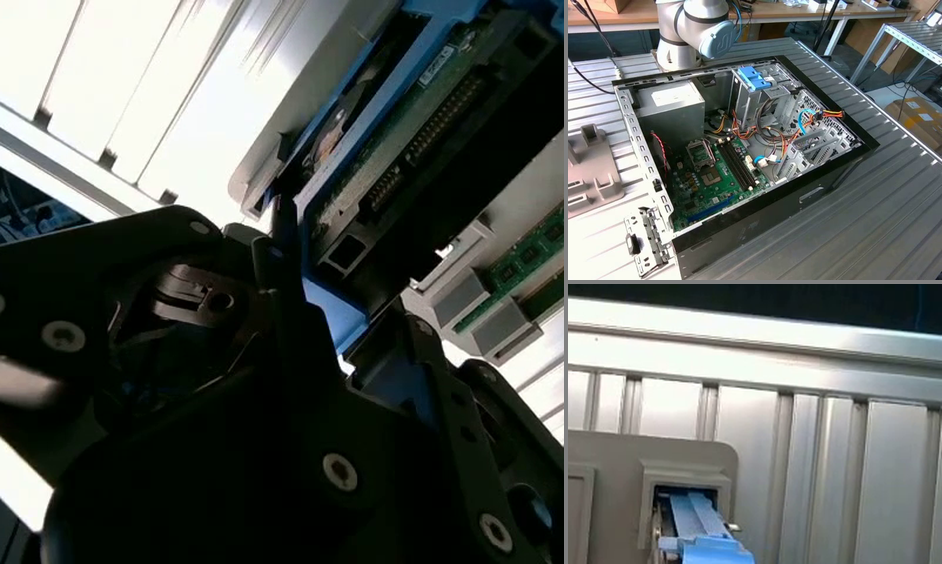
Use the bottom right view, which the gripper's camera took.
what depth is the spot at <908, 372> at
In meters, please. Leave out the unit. 0.296
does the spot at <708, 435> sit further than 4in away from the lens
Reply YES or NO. YES
